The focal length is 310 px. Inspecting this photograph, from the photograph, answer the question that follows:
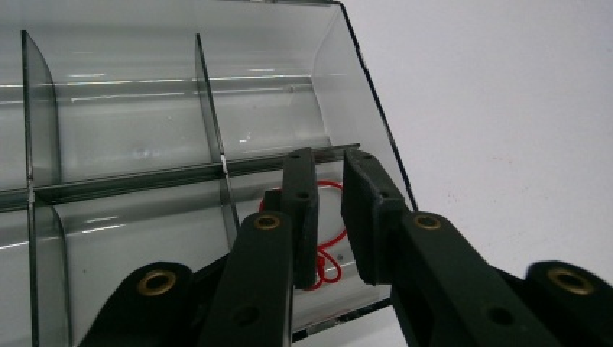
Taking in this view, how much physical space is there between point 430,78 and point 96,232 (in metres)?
0.20

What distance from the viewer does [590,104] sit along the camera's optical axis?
257 millimetres

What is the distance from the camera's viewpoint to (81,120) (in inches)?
5.01

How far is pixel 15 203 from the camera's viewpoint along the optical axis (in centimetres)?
10.8

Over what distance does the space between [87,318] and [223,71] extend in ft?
0.38

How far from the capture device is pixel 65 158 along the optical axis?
121 millimetres

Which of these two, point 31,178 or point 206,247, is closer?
point 31,178

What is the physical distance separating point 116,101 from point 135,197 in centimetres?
4.4

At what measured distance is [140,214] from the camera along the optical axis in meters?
0.12

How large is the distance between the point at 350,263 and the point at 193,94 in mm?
108

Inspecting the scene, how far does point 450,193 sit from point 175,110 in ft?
0.49

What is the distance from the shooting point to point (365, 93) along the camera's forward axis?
0.423ft

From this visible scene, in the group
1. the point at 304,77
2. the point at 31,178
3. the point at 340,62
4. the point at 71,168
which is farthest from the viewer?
the point at 304,77

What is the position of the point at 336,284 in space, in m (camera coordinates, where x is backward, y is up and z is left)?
(-0.140, -0.049, -0.013)

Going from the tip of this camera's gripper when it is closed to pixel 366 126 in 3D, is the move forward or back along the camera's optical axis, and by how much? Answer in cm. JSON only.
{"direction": "forward", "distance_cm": 2.0}

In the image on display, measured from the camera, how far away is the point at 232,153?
144 millimetres

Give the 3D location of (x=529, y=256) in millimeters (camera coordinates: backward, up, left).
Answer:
(-181, -48, -130)

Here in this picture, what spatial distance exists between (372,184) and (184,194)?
0.08 metres

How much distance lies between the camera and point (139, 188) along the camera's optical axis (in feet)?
0.41

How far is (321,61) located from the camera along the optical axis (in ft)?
0.52

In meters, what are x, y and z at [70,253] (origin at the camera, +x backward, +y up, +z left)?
(-0.111, -0.029, 0.085)

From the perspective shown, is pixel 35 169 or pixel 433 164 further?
pixel 433 164

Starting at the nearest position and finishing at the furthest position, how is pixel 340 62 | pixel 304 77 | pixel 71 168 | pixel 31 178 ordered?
pixel 31 178, pixel 71 168, pixel 340 62, pixel 304 77

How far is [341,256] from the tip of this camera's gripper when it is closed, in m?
0.05

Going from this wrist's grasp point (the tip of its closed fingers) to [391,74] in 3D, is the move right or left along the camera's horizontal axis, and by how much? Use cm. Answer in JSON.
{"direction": "right", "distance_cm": 4.2}

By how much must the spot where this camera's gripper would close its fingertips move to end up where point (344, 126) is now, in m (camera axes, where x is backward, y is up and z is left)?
(-0.036, 0.024, -0.008)

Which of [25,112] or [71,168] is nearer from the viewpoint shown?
[25,112]
